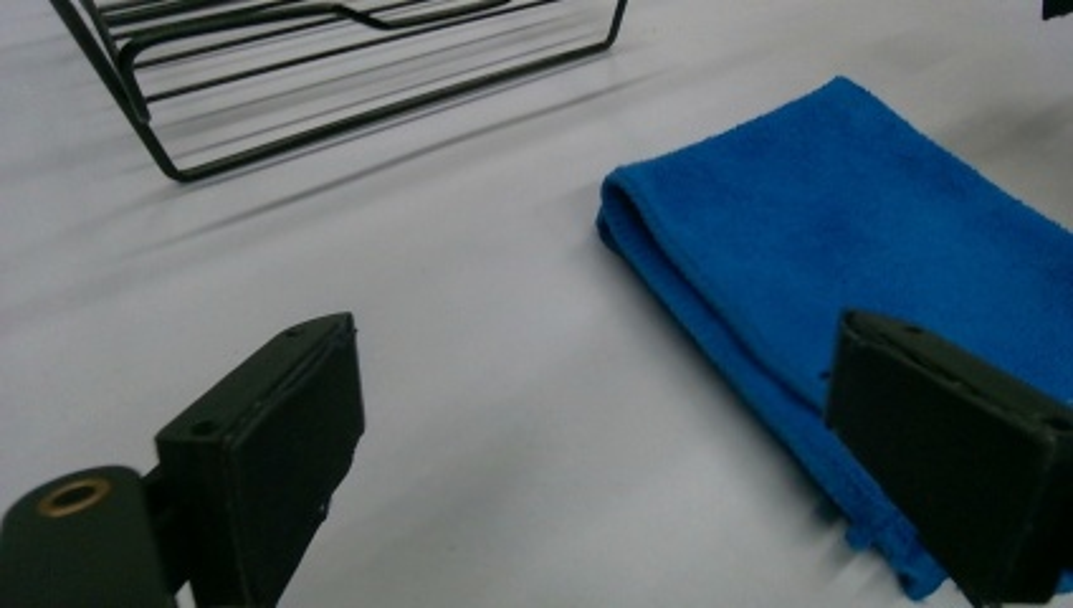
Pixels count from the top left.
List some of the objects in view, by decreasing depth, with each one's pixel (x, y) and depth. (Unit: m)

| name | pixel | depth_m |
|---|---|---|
| black wire rack | [208, 87] | 0.215 |
| blue towel | [757, 236] | 0.187 |

